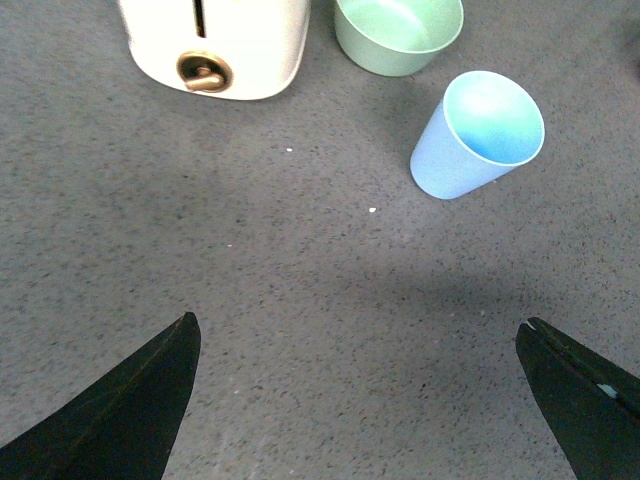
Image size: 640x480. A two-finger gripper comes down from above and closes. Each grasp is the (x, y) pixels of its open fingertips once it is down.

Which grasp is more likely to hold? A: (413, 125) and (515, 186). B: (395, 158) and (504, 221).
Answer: A

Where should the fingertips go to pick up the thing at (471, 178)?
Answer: [[429, 98], [519, 179]]

